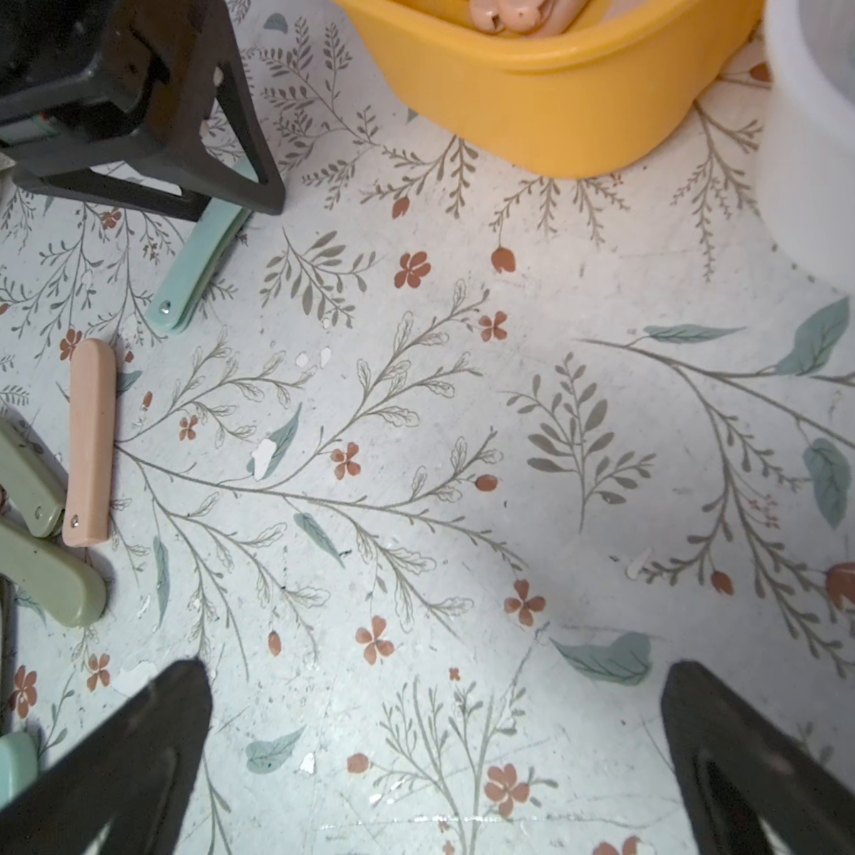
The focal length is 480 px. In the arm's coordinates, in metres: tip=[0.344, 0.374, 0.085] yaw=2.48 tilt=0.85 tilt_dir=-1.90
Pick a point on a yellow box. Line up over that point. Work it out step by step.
Yellow box: pixel (573, 102)
Going straight down, the gripper lands at: (510, 655)
Gap right in the image: about 0.036 m
Gap up in the image: about 0.148 m
Image right, in the arm's axes = (cos(yaw), sin(yaw)) = (cos(2.48), sin(2.48)) = (-0.789, 0.614)
Image up, in the arm's axes = (-sin(yaw), cos(yaw)) = (-0.614, -0.789)
Move = gap right * image right + gap up * image up = 0.036 * (-0.789, 0.614) + 0.148 * (-0.614, -0.789) = (-0.119, -0.095) m
New position = tip + move = (0.344, 0.374) + (-0.119, -0.095) = (0.225, 0.279) m
Distance to move = sqrt((-0.119)^2 + (-0.095)^2) = 0.152 m
Lined up to begin with (within 0.02 m)? 0.152 >= 0.02, so no
